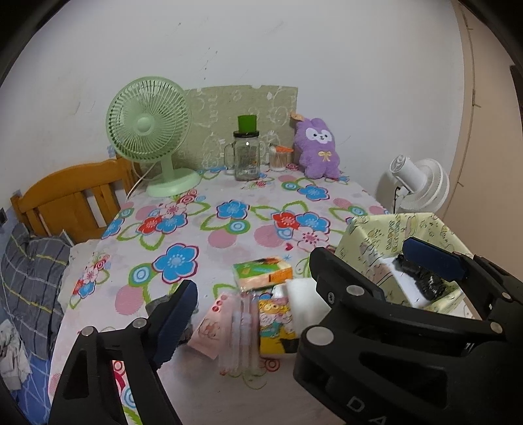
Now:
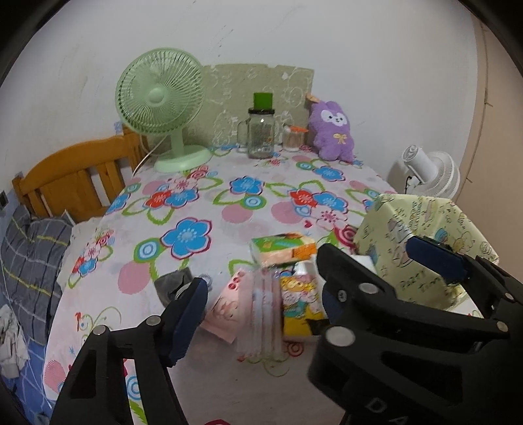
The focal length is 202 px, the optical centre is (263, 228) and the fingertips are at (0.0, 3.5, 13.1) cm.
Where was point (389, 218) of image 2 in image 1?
[361, 242]
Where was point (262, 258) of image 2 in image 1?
[241, 283]
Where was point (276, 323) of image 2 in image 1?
[254, 342]
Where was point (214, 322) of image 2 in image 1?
[199, 341]
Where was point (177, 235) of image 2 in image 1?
[167, 261]
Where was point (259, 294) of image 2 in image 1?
[238, 316]
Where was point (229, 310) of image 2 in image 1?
[213, 330]
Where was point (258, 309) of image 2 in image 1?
[236, 330]
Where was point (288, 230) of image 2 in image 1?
[268, 255]
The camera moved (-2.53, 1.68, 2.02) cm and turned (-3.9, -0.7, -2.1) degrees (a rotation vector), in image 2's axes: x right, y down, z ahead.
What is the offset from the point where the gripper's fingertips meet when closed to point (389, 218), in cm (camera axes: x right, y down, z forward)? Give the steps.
Same point in image 1: (361, 242)
Lens distortion: too large to triangulate
Depth: about 19.4 cm
Right of the camera: about 14.1 cm
Down from the camera: about -1.1 cm
Offset = (right, down, depth) - fingertips = (14.1, -1.1, 19.4) - (0.0, 3.5, 13.1) = (14.1, -4.6, 6.3) cm
Between the fingers? no
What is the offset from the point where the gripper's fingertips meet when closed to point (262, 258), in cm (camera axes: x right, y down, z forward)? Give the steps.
Same point in image 1: (241, 283)
Lens distortion: small
Corrected for the turn = (241, 283) rotated by (3.9, 0.7, 2.1) degrees = (242, 268)
Parallax in x = 242 - 262 = -20 px
Pixels from centre = 242 - 263 = -21 px
Depth = (focal length * move right - pixels from centre * move ahead) / parallax = (202 * (-2.53) - (-21) * 2.02) / (-20) = (-511.06 - (-42.42)) / (-20) = -468.64 / (-20) = 23.4 cm
Right of the camera = (x - centre x) * depth / focal length = (262 - 263) * 23.4 / 202 = -0.1 cm
Down from the camera = (y - centre y) * depth / focal length = (258 - 228) * 23.4 / 202 = 3.5 cm
Offset = (right, down, depth) - fingertips = (-0.1, 3.5, 23.4) - (0.0, 3.5, 13.1) = (-0.1, 0.0, 10.3) cm
Between the fingers? no
